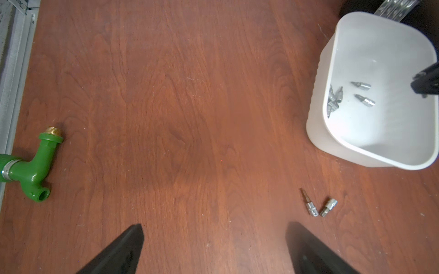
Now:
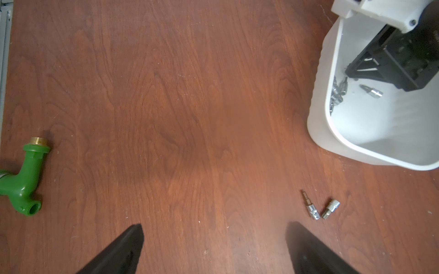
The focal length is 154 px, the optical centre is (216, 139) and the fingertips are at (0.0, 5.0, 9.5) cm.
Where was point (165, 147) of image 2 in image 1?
[172, 143]
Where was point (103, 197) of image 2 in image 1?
[110, 188]
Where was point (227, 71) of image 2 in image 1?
[233, 76]
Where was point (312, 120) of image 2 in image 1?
[311, 124]
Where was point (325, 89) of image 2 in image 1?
[322, 95]
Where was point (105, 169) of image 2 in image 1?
[114, 161]
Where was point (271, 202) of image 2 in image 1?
[272, 199]
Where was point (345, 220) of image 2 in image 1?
[343, 219]
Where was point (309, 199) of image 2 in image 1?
[308, 197]
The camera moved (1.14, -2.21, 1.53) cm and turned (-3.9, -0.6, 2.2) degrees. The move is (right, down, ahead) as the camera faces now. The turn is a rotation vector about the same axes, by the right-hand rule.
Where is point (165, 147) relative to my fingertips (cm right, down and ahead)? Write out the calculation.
Match in image 1: (172, 143)
Lens distortion: small
Without the rotation = (172, 143) rotated by (3.9, 0.6, -2.2) degrees = (174, 134)
Shift in y = 134 − 147 = -13 px
Pixels from centre = 134 − 139 = -5 px
Depth = (focal length × move down − pixels from centre × move ahead) / shift = (154 × (-2.21) − (-5) × 1.53) / (-13) = (-340.34 − (-7.65)) / (-13) = -332.69 / (-13) = 25.6 cm
Right of the camera = (x − centre x) × depth / focal length = (165 − 216) × 25.6 / 154 = -8.5 cm
Down from the camera = (y − centre y) × depth / focal length = (147 − 139) × 25.6 / 154 = 1.3 cm
From the fingertips = (right, down, depth) − fingertips = (-8.5, 1.3, 25.6) − (0.0, 5.0, 9.5) = (-8.5, -3.7, 16.1) cm
Would closing now pinch that exact spot? no
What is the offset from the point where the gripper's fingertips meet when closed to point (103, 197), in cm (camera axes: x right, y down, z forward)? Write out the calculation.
Match in image 1: (110, 188)
Lens distortion: small
Without the rotation = (110, 188) rotated by (3.9, 0.6, -2.2) degrees = (116, 180)
Shift in y = 180 − 197 = -17 px
Pixels from centre = 180 − 139 = 41 px
Depth = (focal length × move down − pixels from centre × move ahead) / shift = (154 × (-2.21) − 41 × 1.53) / (-17) = (-340.34 − 62.73) / (-17) = -403.07 / (-17) = 23.7 cm
Right of the camera ≈ -17.4 cm
Down from the camera ≈ 8.4 cm
From the fingertips = (right, down, depth) − fingertips = (-17.4, 8.4, 23.7) − (0.0, 5.0, 9.5) = (-17.4, 3.4, 14.2) cm
Would closing now pinch that exact spot? no
